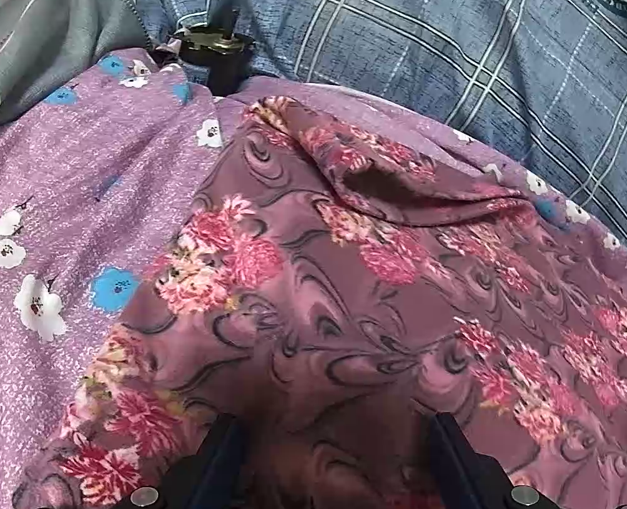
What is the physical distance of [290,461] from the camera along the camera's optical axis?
10.7 centimetres

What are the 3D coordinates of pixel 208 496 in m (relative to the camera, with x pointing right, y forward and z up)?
(-0.026, 0.078, -0.056)

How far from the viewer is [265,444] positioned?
11.0 centimetres

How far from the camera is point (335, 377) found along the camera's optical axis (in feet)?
0.41

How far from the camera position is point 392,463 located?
0.345ft

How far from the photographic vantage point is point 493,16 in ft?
1.04

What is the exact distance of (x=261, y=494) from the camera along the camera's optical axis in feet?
0.33

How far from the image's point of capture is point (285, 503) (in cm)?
9.9

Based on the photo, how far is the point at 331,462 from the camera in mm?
106

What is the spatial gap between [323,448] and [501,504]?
0.192ft

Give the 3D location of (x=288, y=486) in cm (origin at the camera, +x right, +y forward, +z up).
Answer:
(-0.8, 10.2, -6.8)

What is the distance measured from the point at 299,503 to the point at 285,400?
3.3 cm

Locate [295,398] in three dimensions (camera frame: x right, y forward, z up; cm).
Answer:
(-0.6, 12.0, -4.6)

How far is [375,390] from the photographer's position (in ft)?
0.40
